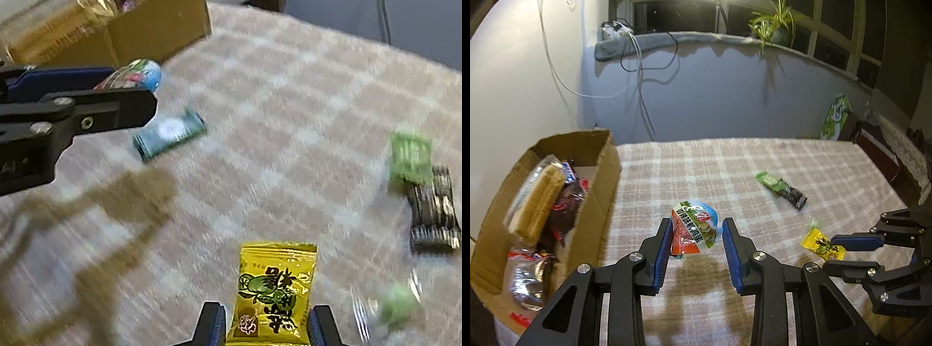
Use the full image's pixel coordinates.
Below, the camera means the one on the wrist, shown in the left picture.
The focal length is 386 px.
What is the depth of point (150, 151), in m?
0.233
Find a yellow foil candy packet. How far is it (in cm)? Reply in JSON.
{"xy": [271, 301], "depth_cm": 12.0}
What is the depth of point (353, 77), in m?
0.261
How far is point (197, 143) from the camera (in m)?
0.237
